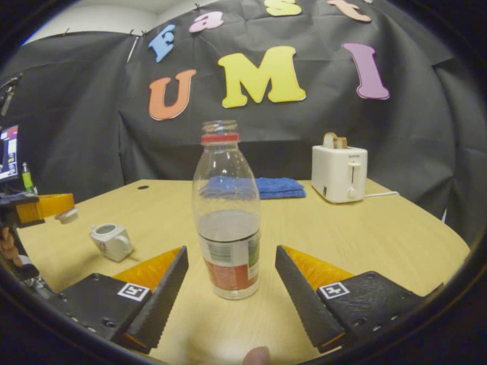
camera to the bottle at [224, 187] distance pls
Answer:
13.2 cm
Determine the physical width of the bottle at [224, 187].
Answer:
5.6 cm
